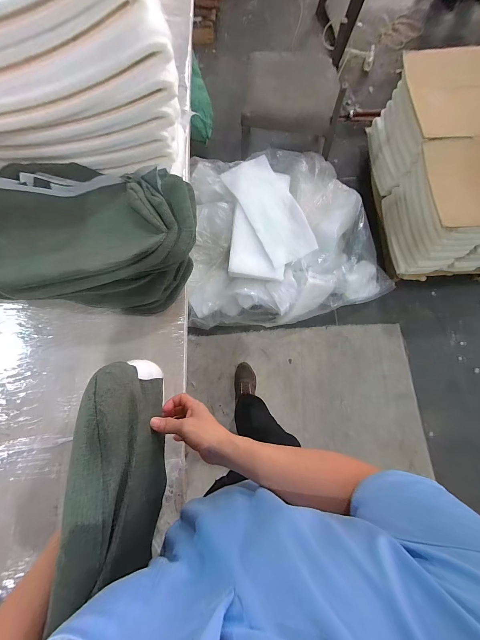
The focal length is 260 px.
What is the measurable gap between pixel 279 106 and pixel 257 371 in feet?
4.222

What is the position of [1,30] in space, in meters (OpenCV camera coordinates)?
(-0.389, -0.473, 0.425)

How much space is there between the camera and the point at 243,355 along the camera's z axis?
1400 millimetres

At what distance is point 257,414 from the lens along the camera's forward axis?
96.6 centimetres

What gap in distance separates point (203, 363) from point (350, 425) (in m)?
0.798

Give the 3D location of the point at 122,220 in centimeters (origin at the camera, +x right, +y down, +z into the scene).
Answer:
(-26.9, -22.7, 59.7)

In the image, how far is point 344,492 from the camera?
363mm

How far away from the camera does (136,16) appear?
0.461 metres

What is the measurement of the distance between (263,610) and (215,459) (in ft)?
0.817

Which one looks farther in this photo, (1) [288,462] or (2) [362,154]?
(2) [362,154]

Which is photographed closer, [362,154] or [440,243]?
[440,243]

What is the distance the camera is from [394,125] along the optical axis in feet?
4.480

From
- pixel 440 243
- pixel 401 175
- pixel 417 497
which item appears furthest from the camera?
pixel 401 175

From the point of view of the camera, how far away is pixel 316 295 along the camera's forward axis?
1317 mm

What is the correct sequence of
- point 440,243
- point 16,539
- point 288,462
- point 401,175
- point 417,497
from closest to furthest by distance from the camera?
point 417,497 → point 288,462 → point 16,539 → point 440,243 → point 401,175

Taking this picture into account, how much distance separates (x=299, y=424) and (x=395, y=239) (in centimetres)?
111.3

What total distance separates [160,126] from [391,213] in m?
1.308

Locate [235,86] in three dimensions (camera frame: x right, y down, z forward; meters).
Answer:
(-0.030, -1.649, 1.838)

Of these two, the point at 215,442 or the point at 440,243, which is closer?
the point at 215,442

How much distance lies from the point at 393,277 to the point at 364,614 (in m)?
1.570

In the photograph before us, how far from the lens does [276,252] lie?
124.6 cm

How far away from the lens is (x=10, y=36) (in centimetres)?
43.6

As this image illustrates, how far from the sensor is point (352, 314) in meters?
1.558
